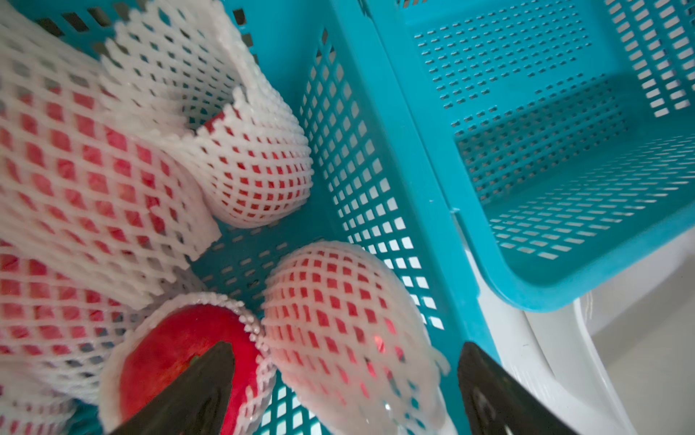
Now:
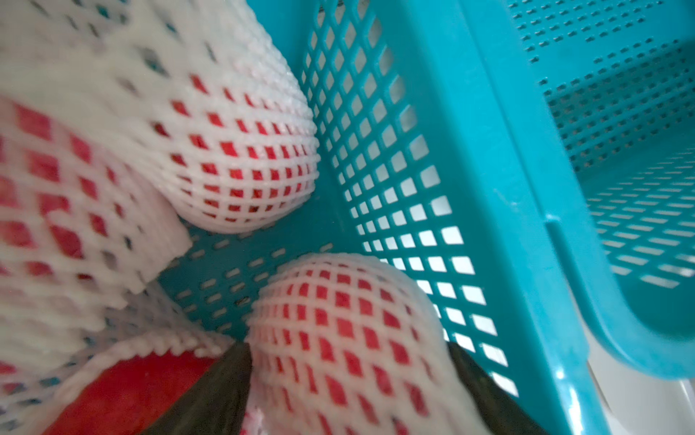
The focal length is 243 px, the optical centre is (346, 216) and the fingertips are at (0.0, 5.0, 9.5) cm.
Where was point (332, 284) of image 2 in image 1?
[325, 258]
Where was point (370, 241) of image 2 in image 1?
[352, 235]
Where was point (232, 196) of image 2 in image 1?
[255, 198]
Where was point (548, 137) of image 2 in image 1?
[453, 160]
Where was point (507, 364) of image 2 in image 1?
[435, 307]
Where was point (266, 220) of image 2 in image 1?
[273, 218]
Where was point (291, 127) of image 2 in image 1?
[293, 152]
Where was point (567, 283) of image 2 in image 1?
[469, 251]
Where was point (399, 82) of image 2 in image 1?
[363, 124]
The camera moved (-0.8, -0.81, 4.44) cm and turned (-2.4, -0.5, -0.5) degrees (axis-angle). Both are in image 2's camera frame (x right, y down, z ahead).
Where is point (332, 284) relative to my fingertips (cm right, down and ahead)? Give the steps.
Same point in image 1: (325, 258)
Lens distortion: small
With the camera's turn undone = (325, 258) rotated by (2.4, 0.5, 0.5) degrees = (327, 247)
Shift in y = 247 − 284 = -37 px
Pixels from centre = 247 − 216 = 31 px
Depth = (focal length × move down − pixels from centre × move ahead) / shift = (243 × (-0.81) − 31 × 4.44) / (-37) = (-196.83 − 137.64) / (-37) = -334.47 / (-37) = 9.0 cm
Right of the camera = (x − centre x) × depth / focal length = (332 − 346) × 9.0 / 243 = -0.5 cm
Down from the camera = (y − centre y) × depth / focal length = (284 − 216) × 9.0 / 243 = 2.5 cm
Offset = (right, down, depth) − fingertips = (-0.5, 2.5, 9.0) − (0.0, 5.0, 9.5) = (-0.5, -2.5, -0.5) cm
Between the fingers? no
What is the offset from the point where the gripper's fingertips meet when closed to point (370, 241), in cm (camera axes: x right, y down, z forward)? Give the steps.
Same point in image 1: (352, 235)
Lens distortion: small
With the camera's turn undone = (352, 235) rotated by (2.4, 0.5, 0.5) degrees = (354, 225)
Shift in x = 354 − 370 = -16 px
Pixels from centre = 354 − 346 = 8 px
Depth = (focal length × move right − pixels from centre × move ahead) / shift = (243 × (-0.8) − 8 × 4.44) / (-16) = (-194.4 − 35.52) / (-16) = -229.92 / (-16) = 14.4 cm
Right of the camera = (x − centre x) × depth / focal length = (370 − 346) × 14.4 / 243 = 1.4 cm
Down from the camera = (y − centre y) × depth / focal length = (241 − 216) × 14.4 / 243 = 1.5 cm
Offset = (right, down, depth) − fingertips = (1.4, 1.5, 14.4) − (0.0, 5.0, 9.5) = (1.4, -3.5, 4.9) cm
Between the fingers? no
